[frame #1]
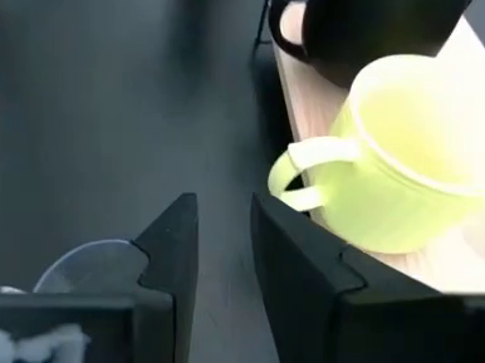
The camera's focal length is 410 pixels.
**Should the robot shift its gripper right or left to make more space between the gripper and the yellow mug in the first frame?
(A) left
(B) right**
A

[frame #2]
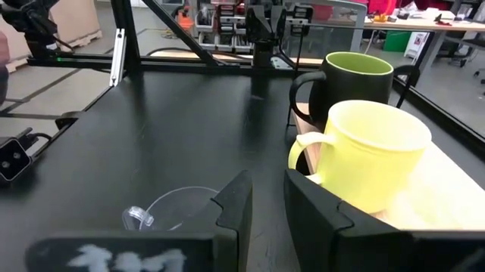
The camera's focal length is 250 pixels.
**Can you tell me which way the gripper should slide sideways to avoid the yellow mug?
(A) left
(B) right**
A

